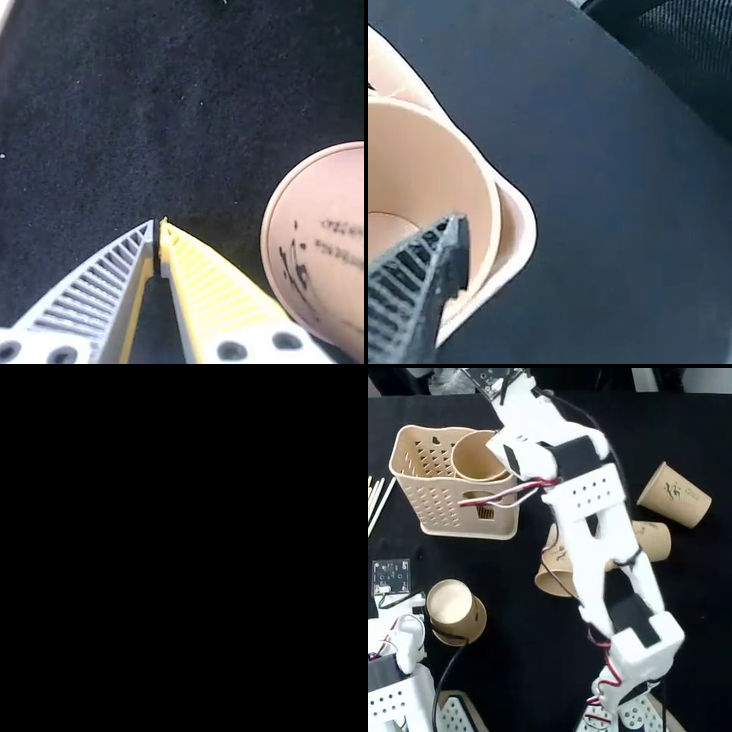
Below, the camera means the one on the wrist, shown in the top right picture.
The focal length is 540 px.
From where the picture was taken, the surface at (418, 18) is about 14 inches away.
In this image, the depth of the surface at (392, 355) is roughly 3 inches.
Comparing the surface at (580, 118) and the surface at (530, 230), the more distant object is the surface at (580, 118).
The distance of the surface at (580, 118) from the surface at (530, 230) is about 8 inches.
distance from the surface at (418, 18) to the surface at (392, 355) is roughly 12 inches
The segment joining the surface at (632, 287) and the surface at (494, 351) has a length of 4 inches.
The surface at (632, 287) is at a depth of 14 inches.
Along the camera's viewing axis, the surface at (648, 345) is 14 inches out.
